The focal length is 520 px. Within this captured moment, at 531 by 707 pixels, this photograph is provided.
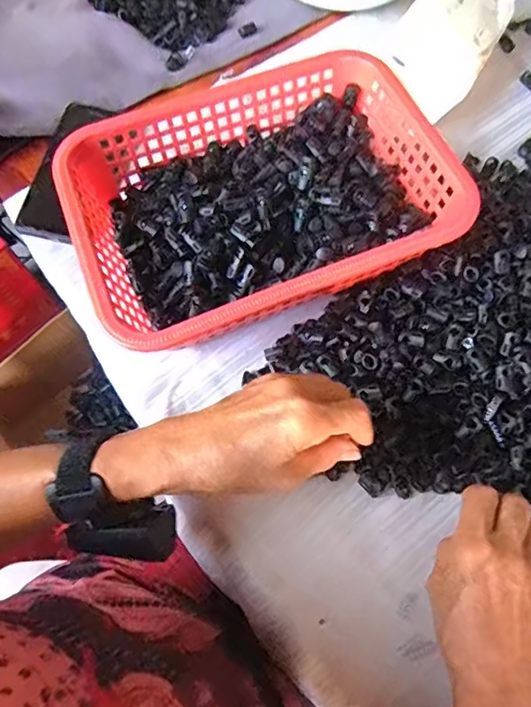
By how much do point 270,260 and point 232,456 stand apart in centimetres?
18.9

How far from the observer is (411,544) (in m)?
0.382

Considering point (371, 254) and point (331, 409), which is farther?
point (371, 254)

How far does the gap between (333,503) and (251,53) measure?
48.3cm

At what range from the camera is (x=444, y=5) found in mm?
479

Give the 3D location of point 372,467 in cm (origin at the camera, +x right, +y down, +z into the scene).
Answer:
(8.1, 8.7, 39.8)

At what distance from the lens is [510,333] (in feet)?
1.310

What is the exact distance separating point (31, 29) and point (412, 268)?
0.491 m

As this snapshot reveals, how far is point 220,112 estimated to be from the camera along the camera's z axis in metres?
0.463

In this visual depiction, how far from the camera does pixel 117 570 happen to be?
0.467 m

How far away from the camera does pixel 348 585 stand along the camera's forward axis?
373 mm

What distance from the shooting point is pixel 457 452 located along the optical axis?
38.9 cm

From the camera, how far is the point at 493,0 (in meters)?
0.513

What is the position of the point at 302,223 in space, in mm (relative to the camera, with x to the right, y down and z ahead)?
(31, -109, 438)

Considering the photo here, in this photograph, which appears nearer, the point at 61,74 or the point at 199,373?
the point at 199,373

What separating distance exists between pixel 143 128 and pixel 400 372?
302 millimetres

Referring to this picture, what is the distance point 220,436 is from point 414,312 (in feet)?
0.694

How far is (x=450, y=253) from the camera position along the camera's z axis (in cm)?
43.3

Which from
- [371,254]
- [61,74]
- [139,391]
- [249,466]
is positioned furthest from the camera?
[61,74]

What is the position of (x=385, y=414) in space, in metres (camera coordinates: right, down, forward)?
(0.092, 0.047, 0.403)

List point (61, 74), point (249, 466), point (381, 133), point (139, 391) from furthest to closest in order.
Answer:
point (61, 74), point (381, 133), point (139, 391), point (249, 466)

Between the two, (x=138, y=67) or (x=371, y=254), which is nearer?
(x=371, y=254)

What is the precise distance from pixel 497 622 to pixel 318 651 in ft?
0.411
